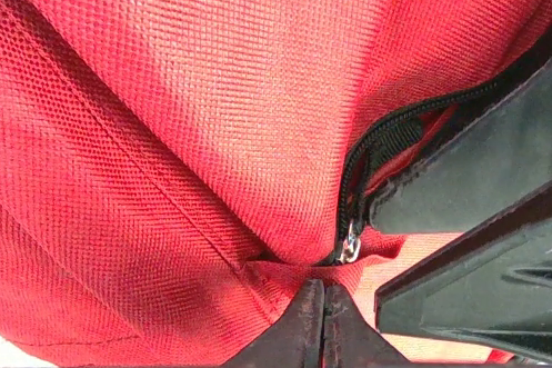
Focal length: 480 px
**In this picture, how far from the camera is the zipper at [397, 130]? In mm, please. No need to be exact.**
133 millimetres

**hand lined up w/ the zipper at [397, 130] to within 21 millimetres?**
no

